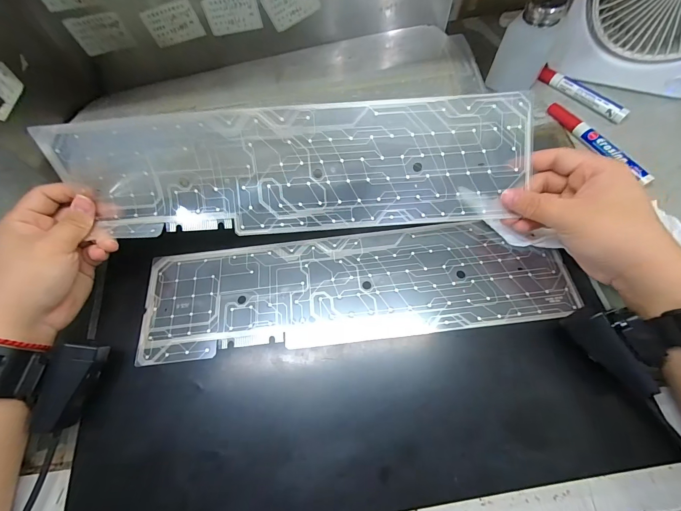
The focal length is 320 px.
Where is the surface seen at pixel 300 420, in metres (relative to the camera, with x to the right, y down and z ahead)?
(-0.033, 0.137, 0.266)

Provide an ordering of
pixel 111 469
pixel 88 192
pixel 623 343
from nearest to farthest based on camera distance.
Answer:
pixel 623 343 → pixel 111 469 → pixel 88 192

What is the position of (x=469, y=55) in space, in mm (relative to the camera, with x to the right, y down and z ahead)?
(154, -238, 380)

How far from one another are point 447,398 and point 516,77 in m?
0.397

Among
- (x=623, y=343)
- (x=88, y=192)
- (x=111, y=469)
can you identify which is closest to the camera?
(x=623, y=343)

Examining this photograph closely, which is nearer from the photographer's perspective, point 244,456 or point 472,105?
point 244,456

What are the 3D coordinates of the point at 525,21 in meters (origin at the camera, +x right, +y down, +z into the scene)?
(0.210, -0.265, 0.362)

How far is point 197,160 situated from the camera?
0.970 feet

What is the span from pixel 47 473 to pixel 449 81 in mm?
523

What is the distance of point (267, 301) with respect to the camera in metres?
0.316

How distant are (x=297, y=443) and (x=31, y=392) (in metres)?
0.214

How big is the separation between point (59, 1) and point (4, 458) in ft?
1.448

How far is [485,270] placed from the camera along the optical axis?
0.318 metres

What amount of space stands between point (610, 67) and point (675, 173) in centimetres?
15.6

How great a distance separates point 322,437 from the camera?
25.9 centimetres

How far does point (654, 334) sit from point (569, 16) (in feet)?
1.225

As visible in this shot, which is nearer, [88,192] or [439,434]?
[439,434]

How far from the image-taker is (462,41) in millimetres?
394

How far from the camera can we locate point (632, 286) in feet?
0.808

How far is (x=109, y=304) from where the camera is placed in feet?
1.094

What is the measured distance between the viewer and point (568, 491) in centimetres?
24.0

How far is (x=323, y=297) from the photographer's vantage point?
1.034 feet
